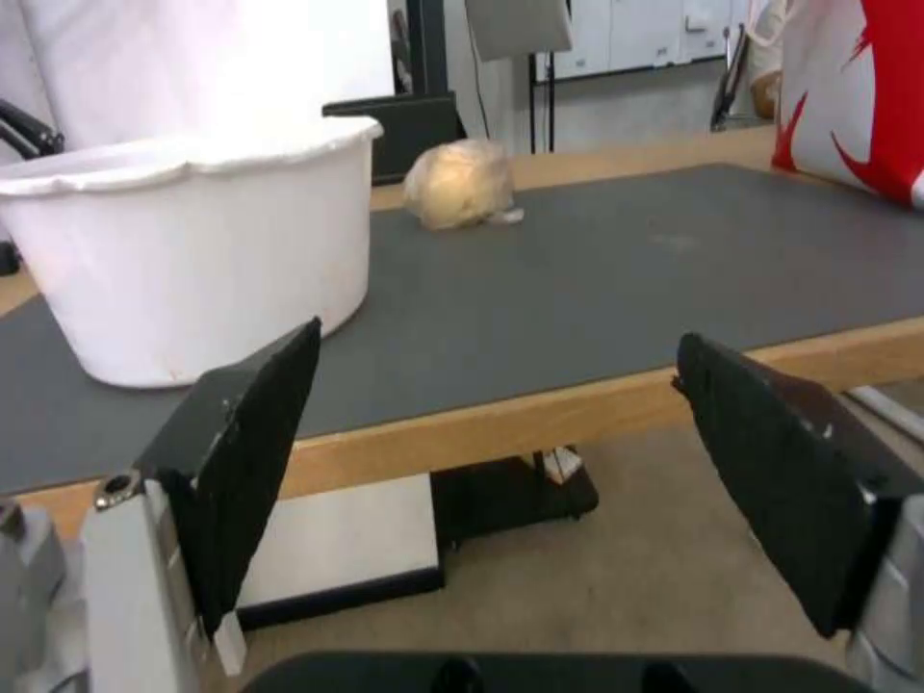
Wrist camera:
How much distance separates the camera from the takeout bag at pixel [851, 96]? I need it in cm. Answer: 43.3 centimeters
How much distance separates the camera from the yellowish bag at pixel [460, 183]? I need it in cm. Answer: 46.7 centimeters
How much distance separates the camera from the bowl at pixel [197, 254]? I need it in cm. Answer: 24.3 centimeters
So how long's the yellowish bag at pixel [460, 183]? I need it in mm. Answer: 118 millimeters
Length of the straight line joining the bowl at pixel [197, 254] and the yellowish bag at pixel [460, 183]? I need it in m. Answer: 0.276 meters
